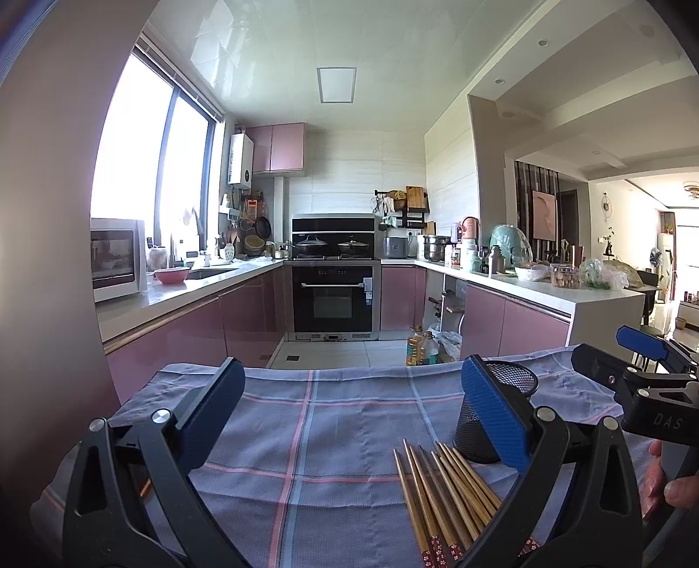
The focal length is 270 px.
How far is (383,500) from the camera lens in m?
0.19

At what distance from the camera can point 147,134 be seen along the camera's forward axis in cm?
113.3

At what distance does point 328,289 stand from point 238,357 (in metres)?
1.35

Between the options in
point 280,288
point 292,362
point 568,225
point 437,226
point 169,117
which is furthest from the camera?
point 568,225

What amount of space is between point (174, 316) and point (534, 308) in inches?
48.99

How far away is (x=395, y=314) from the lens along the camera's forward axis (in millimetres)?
2588

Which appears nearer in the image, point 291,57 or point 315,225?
point 291,57

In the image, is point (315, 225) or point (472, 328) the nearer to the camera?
point (472, 328)

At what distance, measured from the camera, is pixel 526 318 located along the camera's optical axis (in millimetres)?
879

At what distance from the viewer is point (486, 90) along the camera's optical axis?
1.52 metres

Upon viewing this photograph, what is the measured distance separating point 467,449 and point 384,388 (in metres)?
0.18

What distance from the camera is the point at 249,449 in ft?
0.84

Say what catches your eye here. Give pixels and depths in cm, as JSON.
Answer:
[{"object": "oven", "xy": [334, 299], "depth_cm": 254.1}, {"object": "chopsticks", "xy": [441, 494], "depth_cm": 19.1}, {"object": "blue plaid tablecloth", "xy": [341, 420], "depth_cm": 32.9}, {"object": "cup", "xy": [473, 435], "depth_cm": 24.0}]

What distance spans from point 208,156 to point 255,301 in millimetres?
1534

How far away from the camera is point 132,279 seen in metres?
0.66

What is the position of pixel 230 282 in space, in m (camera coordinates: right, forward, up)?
(-0.586, 1.206, 0.003)

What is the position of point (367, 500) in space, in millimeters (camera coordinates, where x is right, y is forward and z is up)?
(15, 195, -208)

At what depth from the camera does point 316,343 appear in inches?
99.49
